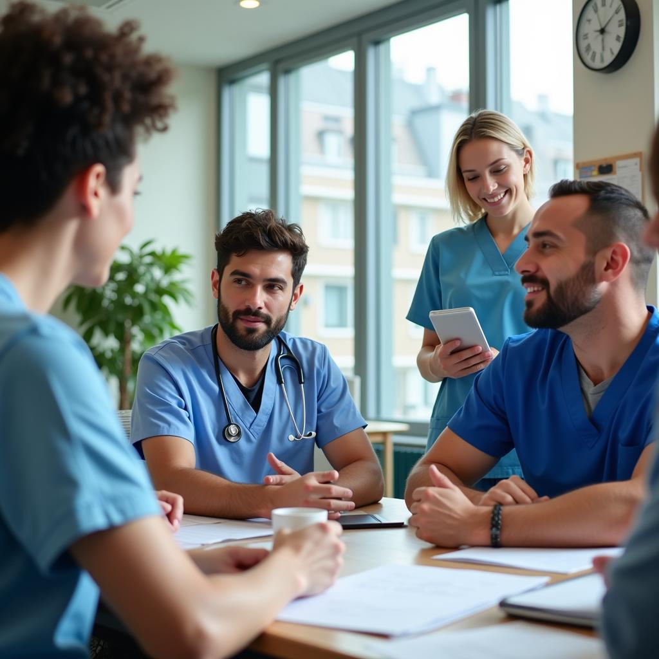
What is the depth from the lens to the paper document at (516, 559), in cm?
131.0
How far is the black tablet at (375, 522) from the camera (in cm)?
161.7
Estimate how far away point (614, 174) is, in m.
3.156
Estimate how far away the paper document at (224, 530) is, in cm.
155.5
